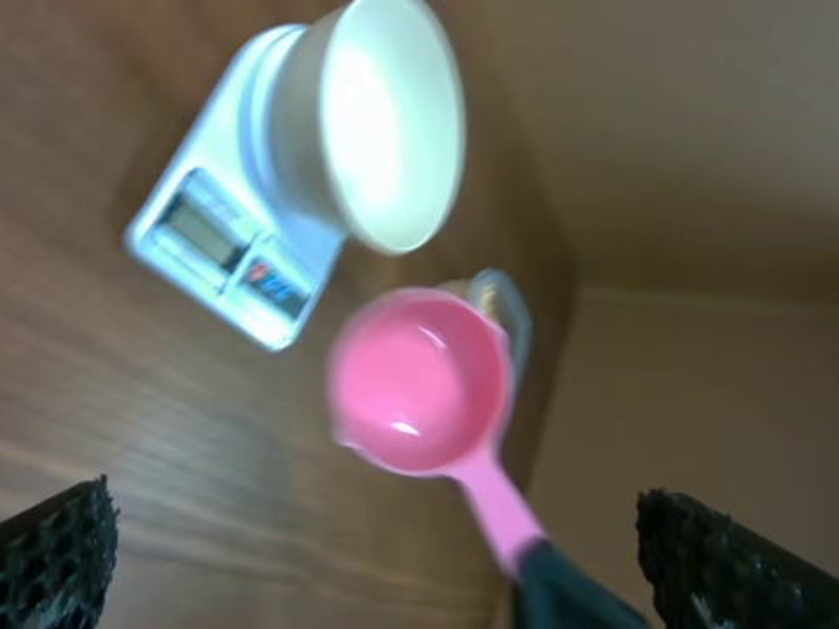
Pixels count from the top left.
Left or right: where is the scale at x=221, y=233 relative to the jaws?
Going by the photo, left.
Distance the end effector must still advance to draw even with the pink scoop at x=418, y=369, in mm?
That'd be 150 mm.
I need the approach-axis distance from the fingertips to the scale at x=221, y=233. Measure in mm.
Roughly 278 mm.
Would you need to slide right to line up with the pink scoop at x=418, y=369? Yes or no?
Yes
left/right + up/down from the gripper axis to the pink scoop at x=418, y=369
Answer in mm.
Go 13 mm right and 63 mm down.
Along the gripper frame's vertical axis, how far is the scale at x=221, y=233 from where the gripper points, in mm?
Go 40 mm down.
